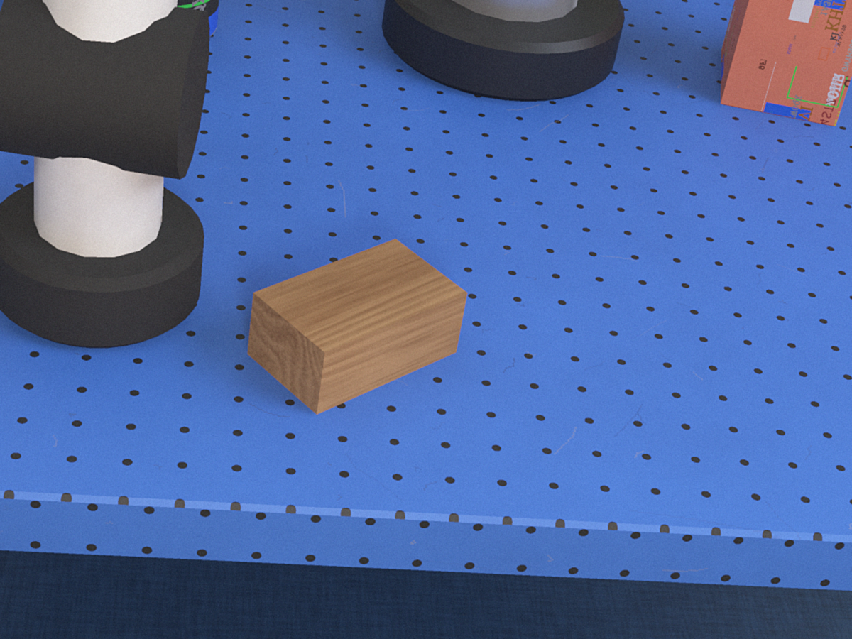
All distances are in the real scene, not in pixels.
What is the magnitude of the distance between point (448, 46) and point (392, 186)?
4.33 inches

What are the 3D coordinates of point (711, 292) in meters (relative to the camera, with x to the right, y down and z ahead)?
(0.132, -0.013, 0.778)

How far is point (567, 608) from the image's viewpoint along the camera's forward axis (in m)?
1.479

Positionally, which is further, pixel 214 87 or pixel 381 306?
pixel 214 87

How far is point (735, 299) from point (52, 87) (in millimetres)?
328

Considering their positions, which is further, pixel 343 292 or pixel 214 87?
pixel 214 87

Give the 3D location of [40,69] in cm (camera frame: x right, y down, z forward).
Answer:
(-14.2, -9.2, 62.1)

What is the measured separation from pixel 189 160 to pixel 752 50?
0.368m

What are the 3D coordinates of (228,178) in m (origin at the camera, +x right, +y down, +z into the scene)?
(-0.094, -0.067, 0.798)

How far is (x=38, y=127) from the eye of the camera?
0.631 metres

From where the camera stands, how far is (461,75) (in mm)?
890

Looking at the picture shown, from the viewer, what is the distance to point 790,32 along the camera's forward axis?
898mm

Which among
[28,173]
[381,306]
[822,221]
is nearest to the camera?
[381,306]

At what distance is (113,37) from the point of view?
0.623 metres

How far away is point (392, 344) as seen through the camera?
67.9 cm

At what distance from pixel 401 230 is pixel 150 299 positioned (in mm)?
152

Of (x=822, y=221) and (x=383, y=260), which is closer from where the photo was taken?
(x=383, y=260)

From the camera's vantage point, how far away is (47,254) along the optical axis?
670mm

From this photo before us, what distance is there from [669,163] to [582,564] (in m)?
0.286

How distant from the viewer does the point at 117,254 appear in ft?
2.215

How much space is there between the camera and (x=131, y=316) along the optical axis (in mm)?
673

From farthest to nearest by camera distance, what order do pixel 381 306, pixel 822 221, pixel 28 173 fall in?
1. pixel 822 221
2. pixel 28 173
3. pixel 381 306

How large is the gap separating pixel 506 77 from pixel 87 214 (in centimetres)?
29.8
